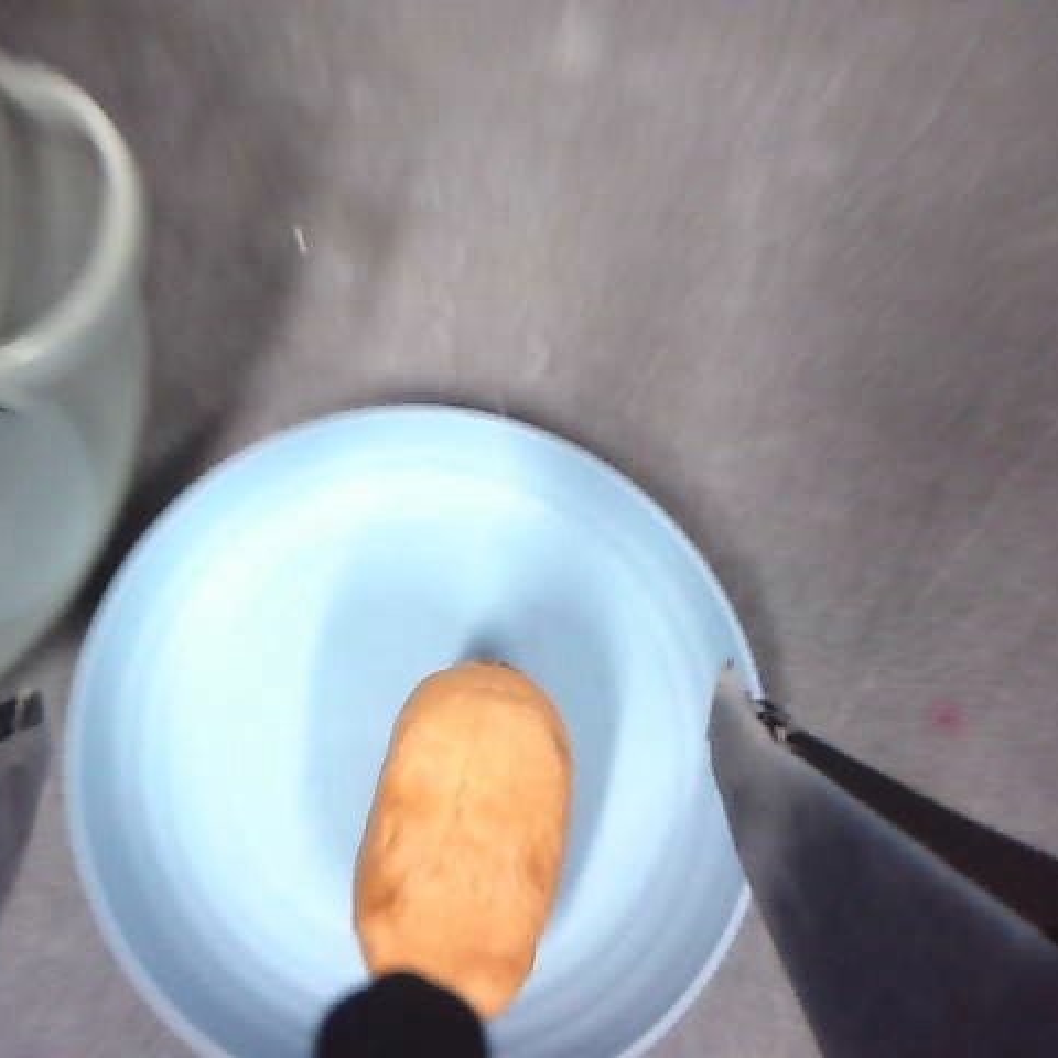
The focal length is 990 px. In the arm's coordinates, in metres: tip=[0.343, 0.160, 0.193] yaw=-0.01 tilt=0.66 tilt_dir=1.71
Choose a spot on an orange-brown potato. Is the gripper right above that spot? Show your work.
Orange-brown potato: at (463, 838)
Going straight down, the gripper lands at: (436, 759)
Gap right in the image ≈ 0.006 m
Gap up in the image ≈ -0.018 m
Image right, in the arm's axes = (cos(yaw), sin(yaw)) = (cos(-0.01), sin(-0.01)) = (1.000, -0.010)
Image up, in the arm's axes = (-sin(yaw), cos(yaw)) = (0.010, 1.000)
Move = gap right × image right + gap up × image up = 0.006 × (1.000, -0.010) + (-0.018) × (0.010, 1.000) = (0.006, -0.018) m
New position = tip + move = (0.343, 0.160) + (0.006, -0.018) = (0.349, 0.142) m
Length of the move = √(0.006² + (-0.018)²) = 0.019 m
Lined up (within 0.02 m)? 0.019 < 0.02, so yes
